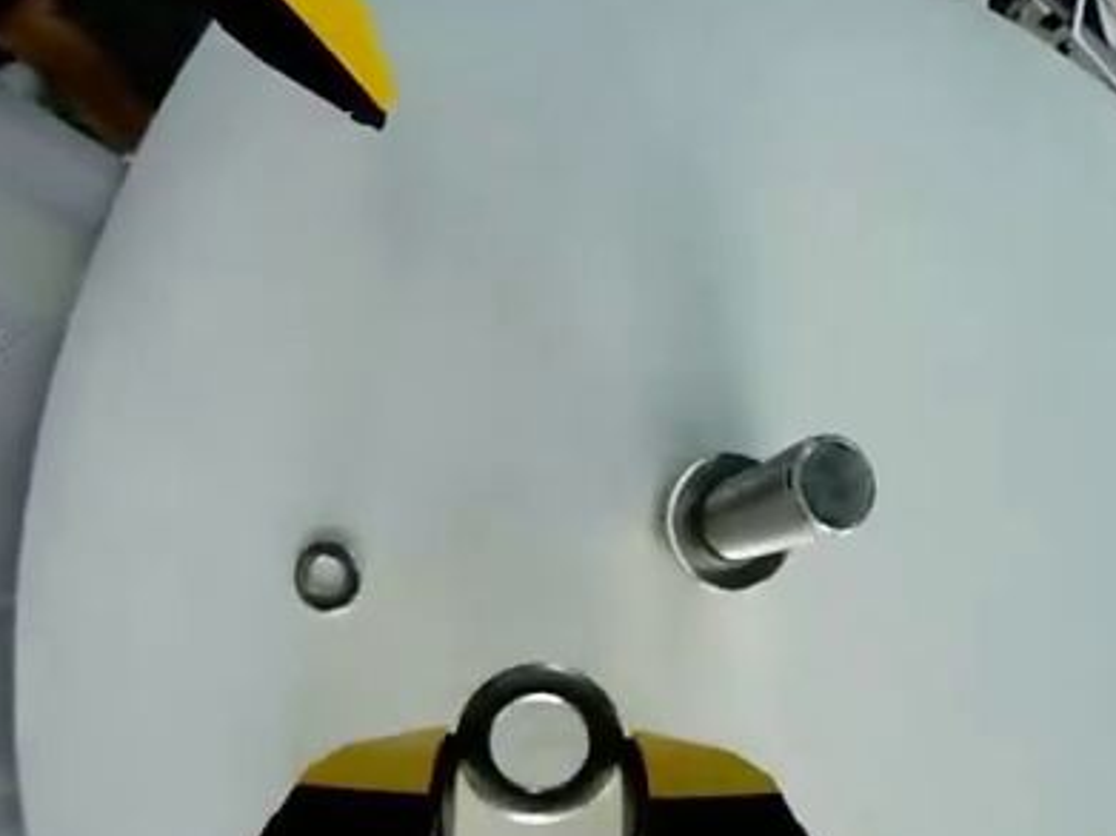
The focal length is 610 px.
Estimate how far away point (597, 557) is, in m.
0.151
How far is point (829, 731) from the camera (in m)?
0.141
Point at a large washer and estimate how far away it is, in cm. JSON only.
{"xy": [540, 740], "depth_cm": 14.2}
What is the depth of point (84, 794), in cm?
13.4
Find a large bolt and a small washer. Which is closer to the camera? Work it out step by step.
Large bolt: pixel (763, 506), depth ≈ 10.1 cm
Small washer: pixel (326, 574), depth ≈ 15.0 cm
Compare the depths: 10.1 < 15.0
Answer: large bolt
